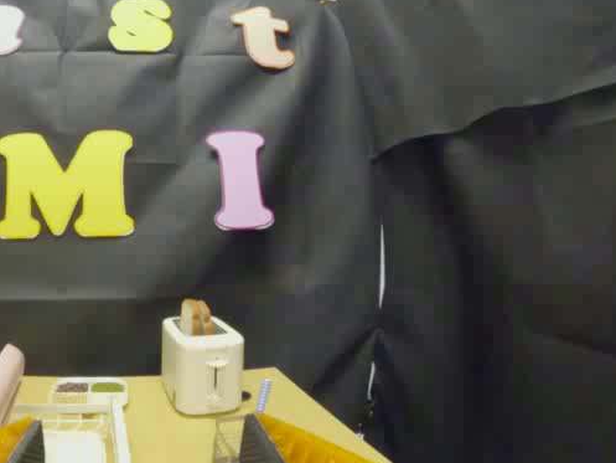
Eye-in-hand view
Query: How far into the scene is the spot at 257,256, counting from the camera?
1. 105 centimetres 2. 27 centimetres 3. 54 centimetres
Result: 1
Query: distance camera the cream toaster at 201,366
1. 63 centimetres 2. 32 centimetres
Result: 1
Query: how far apart the cream toaster at 201,366 and the spot at 329,40
1. 254 centimetres 2. 119 centimetres
Result: 2
